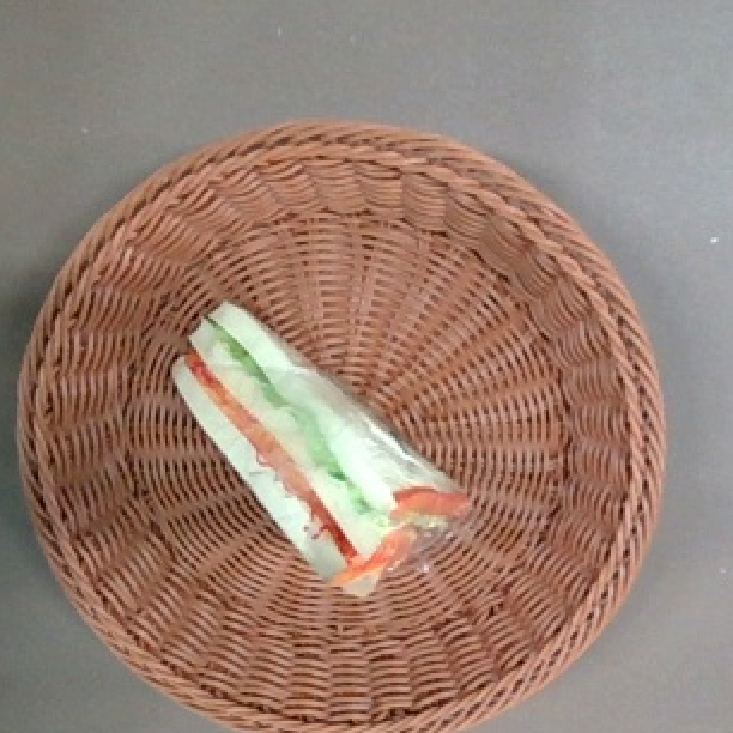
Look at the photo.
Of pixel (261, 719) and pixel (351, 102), pixel (261, 719) is higher.
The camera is 45.5 cm above the work surface.
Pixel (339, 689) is 4.7 cm above the work surface.
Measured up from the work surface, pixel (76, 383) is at 3.5 cm.
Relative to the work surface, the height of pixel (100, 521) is 3.3 cm.
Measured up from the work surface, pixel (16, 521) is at 0.0 cm.
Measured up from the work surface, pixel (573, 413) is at 2.6 cm.
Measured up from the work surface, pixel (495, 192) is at 4.7 cm.
